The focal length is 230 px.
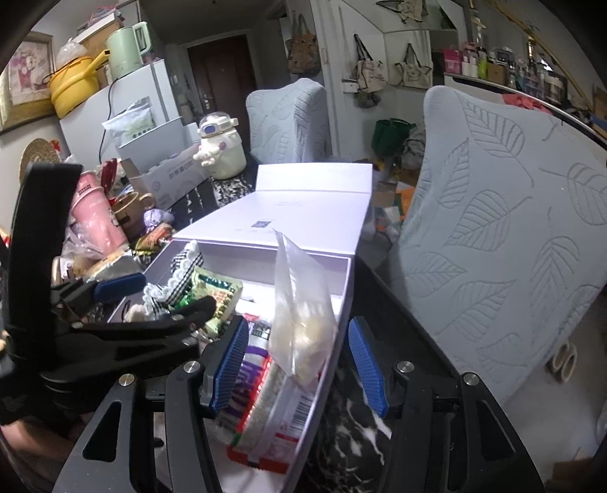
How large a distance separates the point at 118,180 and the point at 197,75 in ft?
10.66

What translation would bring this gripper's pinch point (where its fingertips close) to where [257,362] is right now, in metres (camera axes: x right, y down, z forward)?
(-0.029, 0.033, 0.016)

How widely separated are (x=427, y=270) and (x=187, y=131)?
0.66 m

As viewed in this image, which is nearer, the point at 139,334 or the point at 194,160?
the point at 139,334

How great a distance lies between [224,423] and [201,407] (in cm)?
9.7

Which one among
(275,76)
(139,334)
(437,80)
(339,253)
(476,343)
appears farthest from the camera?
(275,76)

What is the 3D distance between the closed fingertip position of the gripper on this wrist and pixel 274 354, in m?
0.03

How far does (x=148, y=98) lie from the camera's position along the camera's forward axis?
0.45m

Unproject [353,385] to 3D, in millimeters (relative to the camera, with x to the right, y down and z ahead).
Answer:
(45, 105, 168)

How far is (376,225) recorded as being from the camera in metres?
1.33

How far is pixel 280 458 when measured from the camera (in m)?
0.11

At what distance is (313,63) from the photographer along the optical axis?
4.642 feet

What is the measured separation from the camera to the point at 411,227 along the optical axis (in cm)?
41.5

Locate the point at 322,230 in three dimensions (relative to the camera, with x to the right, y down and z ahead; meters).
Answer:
(0.025, -0.029, 0.239)

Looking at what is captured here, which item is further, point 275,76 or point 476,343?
point 275,76

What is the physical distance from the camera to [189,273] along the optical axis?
0.709 ft

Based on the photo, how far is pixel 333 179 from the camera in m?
0.38

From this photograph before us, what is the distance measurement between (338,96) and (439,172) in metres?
1.56

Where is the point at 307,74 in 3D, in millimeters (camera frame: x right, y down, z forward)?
(85, -1702, 1673)

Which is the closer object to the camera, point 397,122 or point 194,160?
point 194,160

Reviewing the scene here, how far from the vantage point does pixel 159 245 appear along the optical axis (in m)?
0.31

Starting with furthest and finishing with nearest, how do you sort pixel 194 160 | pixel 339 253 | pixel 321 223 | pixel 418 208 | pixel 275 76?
pixel 275 76, pixel 194 160, pixel 418 208, pixel 321 223, pixel 339 253

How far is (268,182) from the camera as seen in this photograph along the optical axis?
1.402 ft

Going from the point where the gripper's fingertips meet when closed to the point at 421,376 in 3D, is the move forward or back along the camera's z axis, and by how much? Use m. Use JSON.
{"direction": "back", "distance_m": 0.061}

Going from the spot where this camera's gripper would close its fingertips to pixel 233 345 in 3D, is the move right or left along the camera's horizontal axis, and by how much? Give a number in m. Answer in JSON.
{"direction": "left", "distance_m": 0.029}

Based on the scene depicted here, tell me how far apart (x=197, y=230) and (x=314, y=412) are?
24.1 cm

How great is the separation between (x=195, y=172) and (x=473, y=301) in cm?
65.4
